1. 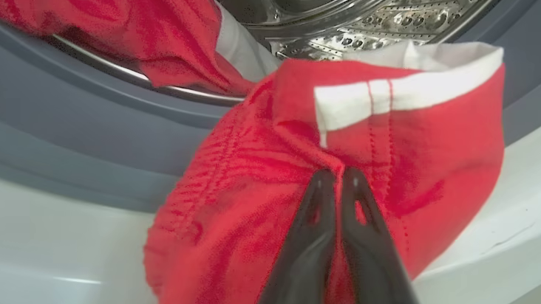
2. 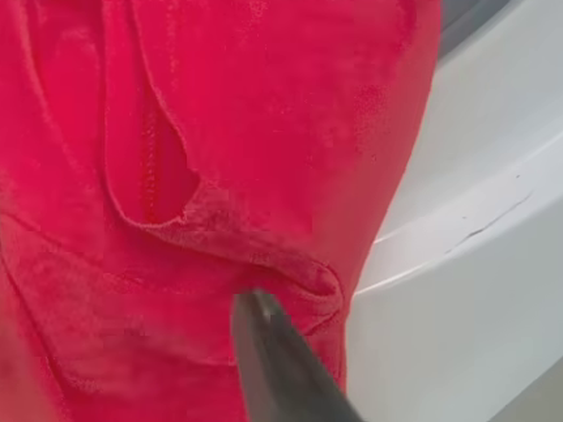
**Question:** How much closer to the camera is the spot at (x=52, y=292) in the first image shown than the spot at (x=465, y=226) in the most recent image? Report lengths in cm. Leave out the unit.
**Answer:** 7.9

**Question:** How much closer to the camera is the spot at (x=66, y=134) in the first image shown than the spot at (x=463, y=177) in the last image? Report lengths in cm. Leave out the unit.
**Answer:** 7.9

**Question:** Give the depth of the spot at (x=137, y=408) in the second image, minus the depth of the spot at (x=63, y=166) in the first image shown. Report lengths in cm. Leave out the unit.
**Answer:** 4.8

